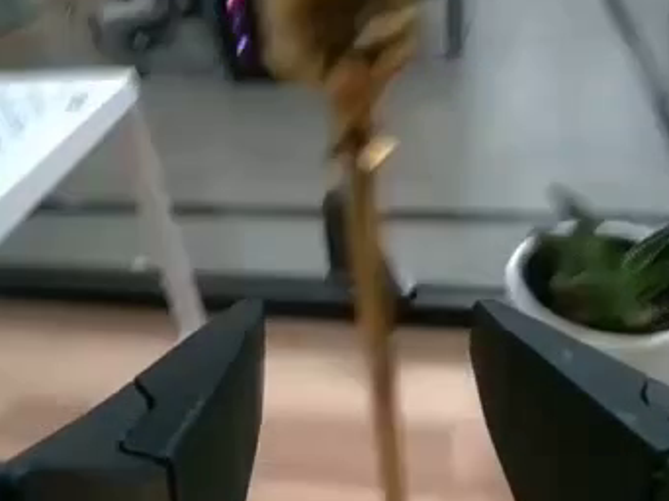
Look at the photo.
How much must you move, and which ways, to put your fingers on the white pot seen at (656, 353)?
right: 11.2 cm, down: 7.2 cm and forward: 10.3 cm

